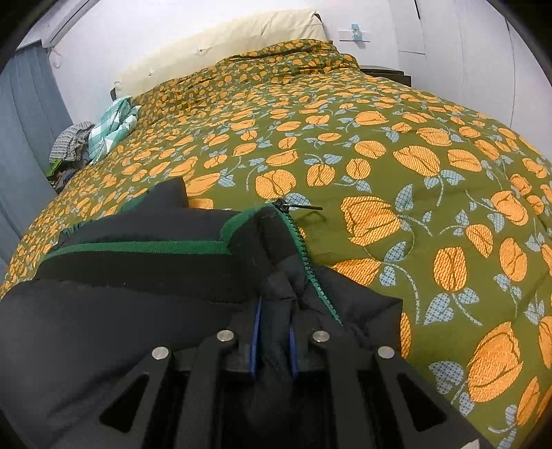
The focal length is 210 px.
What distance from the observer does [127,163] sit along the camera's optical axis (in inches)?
18.03

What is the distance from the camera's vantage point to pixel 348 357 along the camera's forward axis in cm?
6.3

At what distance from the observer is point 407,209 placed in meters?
0.148

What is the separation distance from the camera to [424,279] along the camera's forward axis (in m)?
0.106

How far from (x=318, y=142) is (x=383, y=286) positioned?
189 millimetres

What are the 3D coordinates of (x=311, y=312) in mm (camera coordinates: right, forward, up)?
(19, 98, -36)

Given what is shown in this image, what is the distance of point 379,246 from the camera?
13.8 centimetres

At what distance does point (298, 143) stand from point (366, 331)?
0.733 feet

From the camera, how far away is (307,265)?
0.371 ft

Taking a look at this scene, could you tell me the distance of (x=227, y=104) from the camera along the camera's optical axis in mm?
681

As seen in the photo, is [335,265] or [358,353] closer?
[358,353]

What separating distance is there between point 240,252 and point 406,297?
4.00 inches

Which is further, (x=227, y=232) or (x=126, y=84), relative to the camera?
(x=126, y=84)

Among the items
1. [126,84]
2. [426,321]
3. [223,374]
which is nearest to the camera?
[223,374]

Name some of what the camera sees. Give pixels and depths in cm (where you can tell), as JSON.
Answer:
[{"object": "white wall", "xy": [138, 27]}, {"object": "olive bedspread", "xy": [345, 114], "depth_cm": 27.6}]

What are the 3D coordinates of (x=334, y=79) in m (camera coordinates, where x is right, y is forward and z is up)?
(0.239, 0.614, 0.601)

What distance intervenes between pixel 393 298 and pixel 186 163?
0.334 meters

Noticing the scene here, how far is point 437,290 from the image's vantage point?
0.097 m
